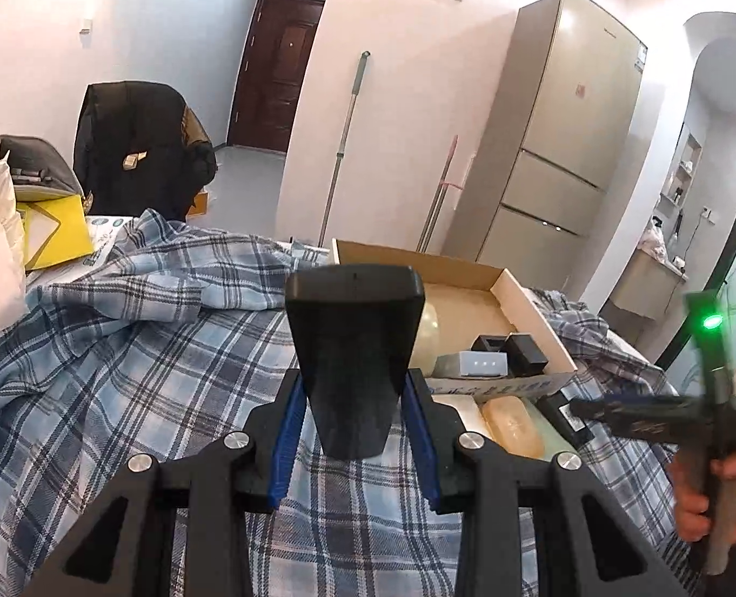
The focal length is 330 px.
As for the spot at 239,495 and the spot at 117,80, the farther away is the spot at 117,80.
The range from the camera to the spot at 213,429 is 18.8 cm.
The segment joining the spot at 117,80 and the spot at 239,495 has a length of 239.3 cm.
The spot at 332,226 and the spot at 316,238 sit about 11.4 cm from each other.
In the real scene, the spot at 562,375 and the spot at 213,429 are separated by 31.3 cm, point to point.
Measured from the camera, the spot at 531,379 is 27.1 cm away.
The spot at 562,375 lies at roughly 28.8 cm from the camera.
